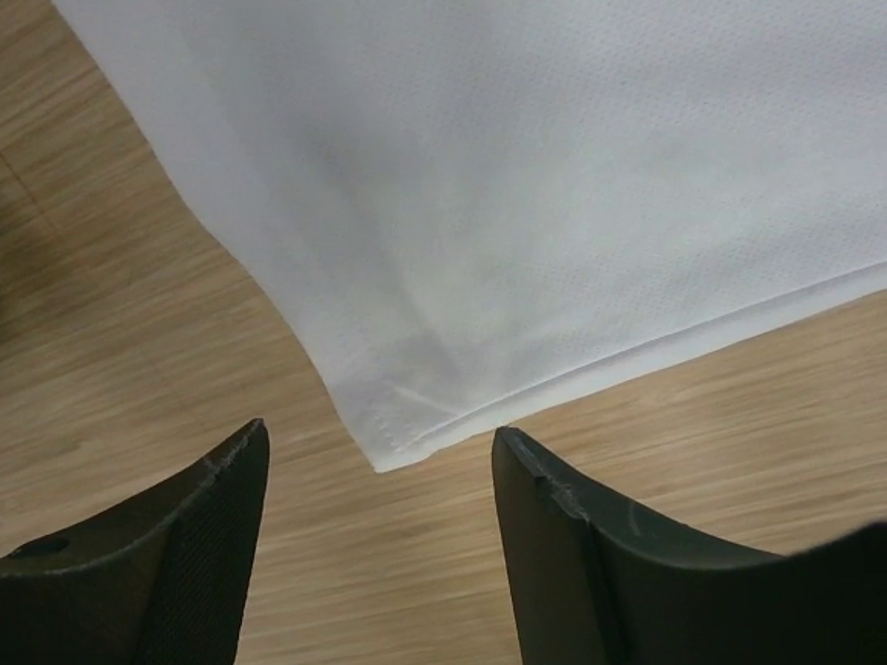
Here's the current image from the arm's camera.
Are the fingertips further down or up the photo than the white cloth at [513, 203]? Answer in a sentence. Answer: In the photo, the fingertips appear further down.
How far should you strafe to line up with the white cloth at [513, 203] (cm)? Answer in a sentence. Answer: Compared with the fingertips, the white cloth at [513, 203] sits off to the side by 3.2 cm to the right.
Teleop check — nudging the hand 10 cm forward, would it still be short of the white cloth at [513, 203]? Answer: no
